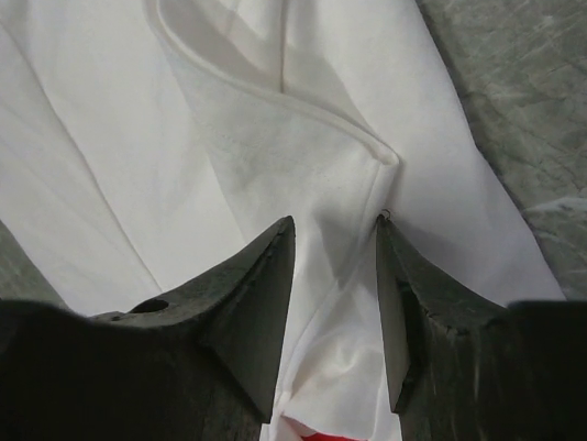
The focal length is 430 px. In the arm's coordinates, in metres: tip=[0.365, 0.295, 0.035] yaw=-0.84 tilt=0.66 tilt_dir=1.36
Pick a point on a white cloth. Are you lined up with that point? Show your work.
White cloth: at (207, 77)
Spot straight below the gripper: (342, 220)
Gap right in the image ≈ -0.047 m
Gap up in the image ≈ 0.049 m
Image right, in the arm's axes = (cos(yaw), sin(yaw)) = (cos(-0.84), sin(-0.84)) = (0.667, -0.745)
Image up, in the arm's axes = (-sin(yaw), cos(yaw)) = (0.745, 0.667)
Move = gap right × image right + gap up × image up = -0.047 × (0.667, -0.745) + 0.049 × (0.745, 0.667) = (0.005, 0.068) m
Goal = tip + move = (0.365, 0.295) + (0.005, 0.068) = (0.370, 0.363) m
Distance to move = √(0.005² + 0.068²) = 0.068 m
Lined up (within 0.02 m)? 0.068 ≥ 0.02, so no
